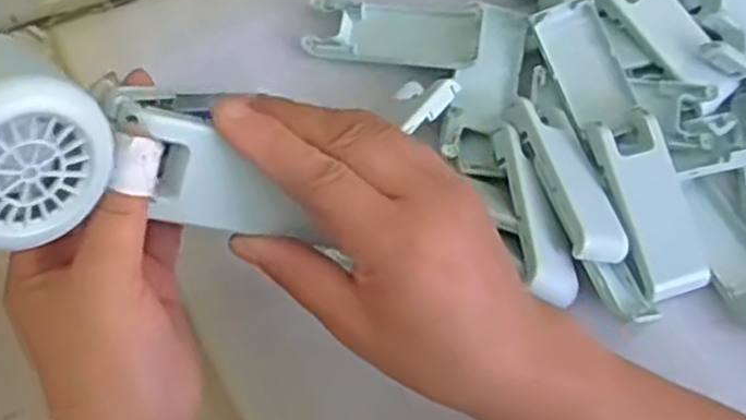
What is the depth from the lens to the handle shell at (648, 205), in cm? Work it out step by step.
Edge pixels: (629, 114), (695, 291)
Real size across the line of sight ≈ 10.2 cm
Size in the image = √((695 − 629)² + (291 − 114)²) = 189 px
Focal length ≈ 800 px
Distance from the camera = focal length × real size ÷ size in the image = 800 × 10.2 ÷ 189 = 43.2 cm
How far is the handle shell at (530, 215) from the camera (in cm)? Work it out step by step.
Edge pixels: (512, 124), (556, 306)
Real size across the line of sight ≈ 9.9 cm
Size in the image = √((556 − 512)² + (306 − 124)²) = 187 px
Distance from the camera = focal length × real size ÷ size in the image = 800 × 9.9 ÷ 187 = 42.4 cm
